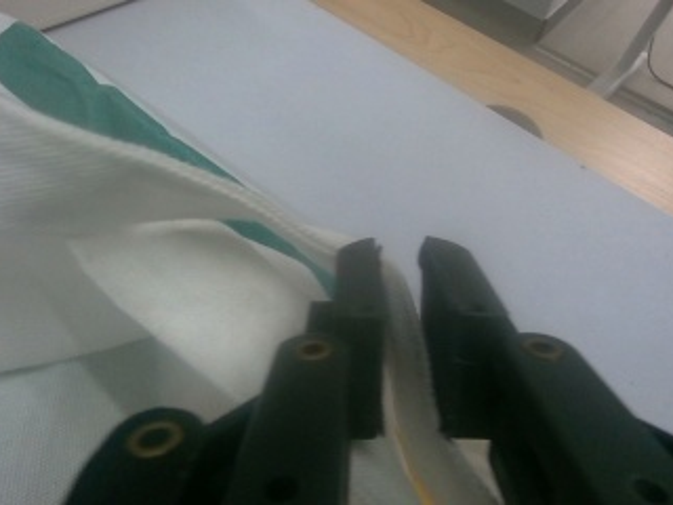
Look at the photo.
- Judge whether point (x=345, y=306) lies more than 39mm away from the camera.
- Yep
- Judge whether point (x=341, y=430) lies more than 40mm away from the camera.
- Yep
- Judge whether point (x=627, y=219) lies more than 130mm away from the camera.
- Yep
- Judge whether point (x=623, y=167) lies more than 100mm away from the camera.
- Yep
